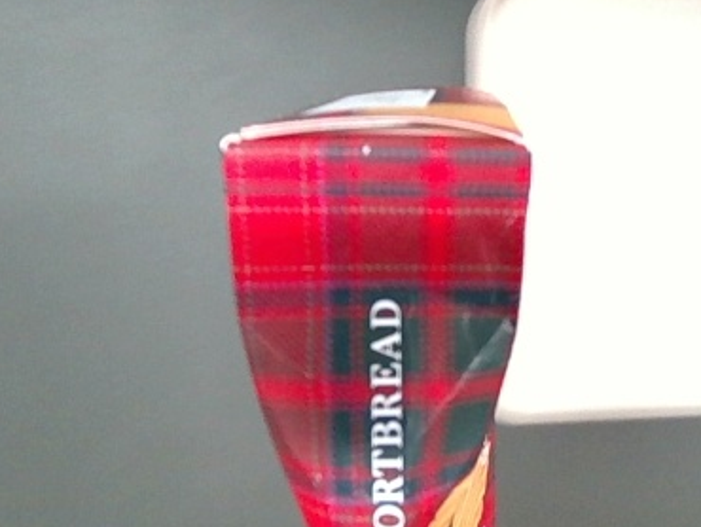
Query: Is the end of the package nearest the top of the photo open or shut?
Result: Shut
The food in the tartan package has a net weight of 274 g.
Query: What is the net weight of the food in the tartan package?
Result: 274 g
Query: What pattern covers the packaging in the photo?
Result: It has a tartan pattern, mostly red with dark green and navy bands and thin pale lines.
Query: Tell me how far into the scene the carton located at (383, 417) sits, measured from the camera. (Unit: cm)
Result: 10.0 cm
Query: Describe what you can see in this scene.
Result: A red tartan package with white lettering running along its side is in the middle, partly cut off at the bottom of the photo. A bright white object with rounded corners is on the right, and the background is plain grey.
